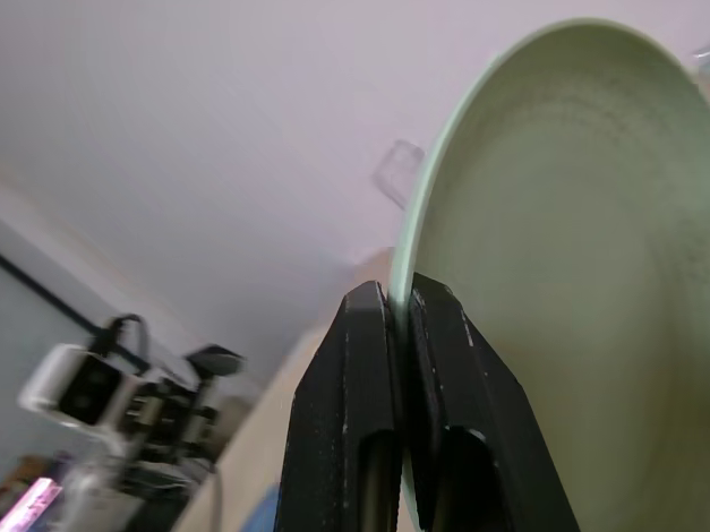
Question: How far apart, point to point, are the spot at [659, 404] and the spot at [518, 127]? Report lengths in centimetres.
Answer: ~11.4 centimetres

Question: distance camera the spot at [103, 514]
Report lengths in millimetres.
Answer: ~339 millimetres

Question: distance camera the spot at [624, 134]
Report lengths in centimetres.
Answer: ~15.9 centimetres

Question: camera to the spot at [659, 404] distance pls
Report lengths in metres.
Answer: ~0.162 metres

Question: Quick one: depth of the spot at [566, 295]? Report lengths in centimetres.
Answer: ~14.9 centimetres

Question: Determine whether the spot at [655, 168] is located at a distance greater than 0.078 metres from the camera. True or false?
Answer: true

